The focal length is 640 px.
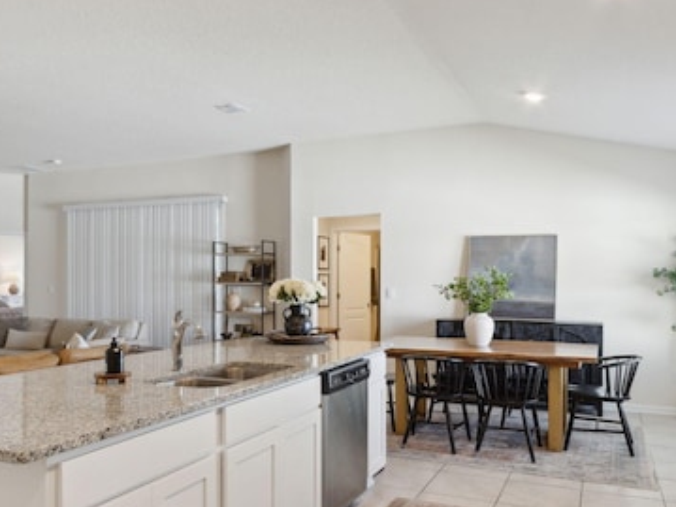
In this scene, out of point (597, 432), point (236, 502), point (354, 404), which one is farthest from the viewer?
point (597, 432)

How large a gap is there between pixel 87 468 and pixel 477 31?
130 inches

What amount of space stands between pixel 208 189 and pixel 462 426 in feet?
14.7

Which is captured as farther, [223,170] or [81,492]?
[223,170]

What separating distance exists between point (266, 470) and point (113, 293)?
261 inches

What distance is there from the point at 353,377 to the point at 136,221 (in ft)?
19.3

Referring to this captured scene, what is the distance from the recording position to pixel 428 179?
693cm

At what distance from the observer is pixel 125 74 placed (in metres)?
4.89

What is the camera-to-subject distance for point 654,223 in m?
6.12

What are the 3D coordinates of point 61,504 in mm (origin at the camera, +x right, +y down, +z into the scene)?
(-696, 629, 1540)

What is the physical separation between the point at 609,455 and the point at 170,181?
6.11 metres

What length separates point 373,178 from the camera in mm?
7177

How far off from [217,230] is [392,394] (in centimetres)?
330

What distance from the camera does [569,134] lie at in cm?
636

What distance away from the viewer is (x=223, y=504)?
7.27 ft

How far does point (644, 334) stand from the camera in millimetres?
6119

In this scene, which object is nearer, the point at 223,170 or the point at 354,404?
the point at 354,404

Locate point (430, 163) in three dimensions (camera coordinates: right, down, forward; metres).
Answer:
(0.98, -0.96, 6.93)

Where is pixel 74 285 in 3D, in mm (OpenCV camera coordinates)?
(-3702, 456, 8789)

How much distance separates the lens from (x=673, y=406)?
19.7 feet

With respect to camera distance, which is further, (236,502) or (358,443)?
(358,443)

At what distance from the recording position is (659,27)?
132 inches

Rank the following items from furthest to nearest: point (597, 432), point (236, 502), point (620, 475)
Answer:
point (597, 432) → point (620, 475) → point (236, 502)
